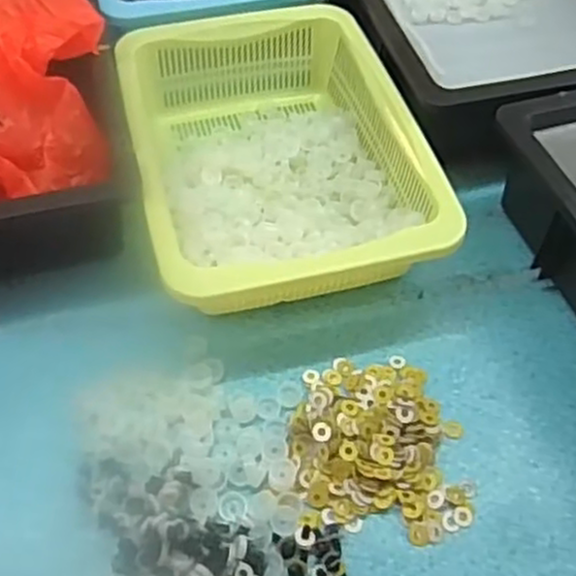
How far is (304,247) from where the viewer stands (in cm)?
53.5

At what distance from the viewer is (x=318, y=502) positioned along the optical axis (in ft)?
1.507

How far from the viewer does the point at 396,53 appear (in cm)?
59.2

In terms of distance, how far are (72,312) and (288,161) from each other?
0.207 meters

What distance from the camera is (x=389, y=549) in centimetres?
45.2

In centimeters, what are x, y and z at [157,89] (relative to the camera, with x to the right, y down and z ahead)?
(-11.4, -17.4, 63.0)

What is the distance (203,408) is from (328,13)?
358 millimetres

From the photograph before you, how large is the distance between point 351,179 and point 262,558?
0.293 meters

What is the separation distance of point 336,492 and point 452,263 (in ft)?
0.675

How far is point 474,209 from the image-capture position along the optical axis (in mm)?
606

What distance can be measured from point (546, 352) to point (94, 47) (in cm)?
40.6

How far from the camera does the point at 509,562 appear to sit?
0.453 meters

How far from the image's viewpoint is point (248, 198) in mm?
575

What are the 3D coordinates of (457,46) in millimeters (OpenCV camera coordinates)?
(170, -246, 738)

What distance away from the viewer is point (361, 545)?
0.453 metres

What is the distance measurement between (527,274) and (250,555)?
0.957 feet

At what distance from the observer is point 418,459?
0.474 metres

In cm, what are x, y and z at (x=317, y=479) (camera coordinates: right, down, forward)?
(1.7, 11.3, 46.4)
